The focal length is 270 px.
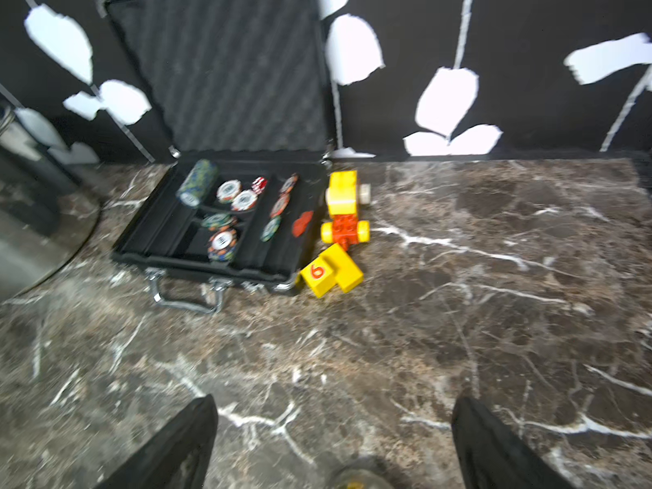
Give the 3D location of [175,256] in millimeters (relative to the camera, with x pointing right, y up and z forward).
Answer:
(-212, -16, 389)

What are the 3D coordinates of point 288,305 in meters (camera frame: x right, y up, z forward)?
(-0.046, -0.070, 0.336)

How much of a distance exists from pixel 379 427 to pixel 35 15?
0.69m

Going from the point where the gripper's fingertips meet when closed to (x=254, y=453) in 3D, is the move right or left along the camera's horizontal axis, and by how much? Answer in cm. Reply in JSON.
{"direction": "left", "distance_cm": 7.0}

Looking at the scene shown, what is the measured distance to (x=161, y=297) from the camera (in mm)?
368

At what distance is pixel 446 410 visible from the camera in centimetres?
24.8

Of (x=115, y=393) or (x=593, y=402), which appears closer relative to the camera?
(x=593, y=402)

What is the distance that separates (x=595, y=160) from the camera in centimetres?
37.1

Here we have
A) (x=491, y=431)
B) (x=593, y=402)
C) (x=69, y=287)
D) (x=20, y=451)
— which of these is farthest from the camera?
(x=69, y=287)

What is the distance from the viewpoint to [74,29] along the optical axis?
425mm

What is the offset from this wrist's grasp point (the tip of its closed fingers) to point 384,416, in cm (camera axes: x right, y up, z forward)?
(5.3, -9.8, 16.0)

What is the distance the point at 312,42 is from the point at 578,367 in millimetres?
421

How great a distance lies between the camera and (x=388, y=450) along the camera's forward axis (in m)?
0.24

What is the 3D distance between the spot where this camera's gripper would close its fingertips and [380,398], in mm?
197

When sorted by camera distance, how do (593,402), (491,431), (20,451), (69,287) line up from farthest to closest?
(69,287) > (20,451) > (593,402) > (491,431)

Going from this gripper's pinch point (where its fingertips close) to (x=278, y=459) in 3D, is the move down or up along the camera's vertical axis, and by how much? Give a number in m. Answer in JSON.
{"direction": "down", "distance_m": 0.134}

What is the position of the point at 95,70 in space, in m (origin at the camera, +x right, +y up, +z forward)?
(-0.384, 0.271, 0.469)

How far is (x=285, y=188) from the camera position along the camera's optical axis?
416mm

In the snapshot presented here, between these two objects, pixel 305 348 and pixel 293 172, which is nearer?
pixel 305 348

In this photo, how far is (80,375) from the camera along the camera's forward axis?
33.8 centimetres

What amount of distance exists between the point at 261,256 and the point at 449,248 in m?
0.24

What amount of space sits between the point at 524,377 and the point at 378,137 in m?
0.36

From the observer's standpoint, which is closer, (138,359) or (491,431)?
(491,431)

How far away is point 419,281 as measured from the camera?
12.64 inches

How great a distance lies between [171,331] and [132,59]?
37.1cm

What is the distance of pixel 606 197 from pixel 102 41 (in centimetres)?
73.5

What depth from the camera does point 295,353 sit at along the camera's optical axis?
0.993 feet
